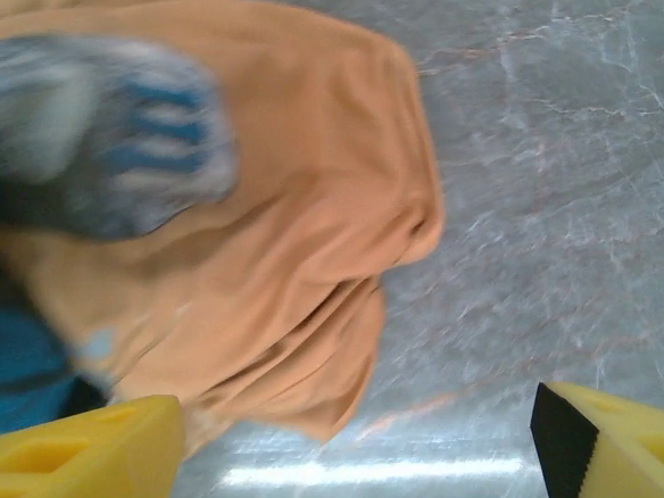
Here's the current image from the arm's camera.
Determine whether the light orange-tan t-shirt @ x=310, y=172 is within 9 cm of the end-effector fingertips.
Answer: Nope.
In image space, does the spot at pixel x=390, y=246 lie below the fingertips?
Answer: Nope.
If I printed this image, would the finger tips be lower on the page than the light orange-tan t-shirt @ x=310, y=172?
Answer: Yep.
